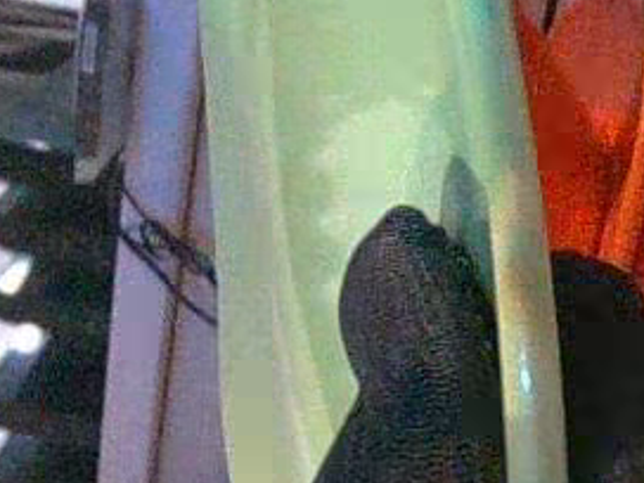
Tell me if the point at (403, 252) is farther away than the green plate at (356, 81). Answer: no
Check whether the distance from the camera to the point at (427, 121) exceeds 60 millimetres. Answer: yes
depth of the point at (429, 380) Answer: Approximately 6.9 centimetres.
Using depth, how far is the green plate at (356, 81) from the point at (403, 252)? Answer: ~8.4 centimetres
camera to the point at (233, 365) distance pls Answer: Close to 24.3 centimetres.
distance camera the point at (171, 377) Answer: 69.1 centimetres, roughly.
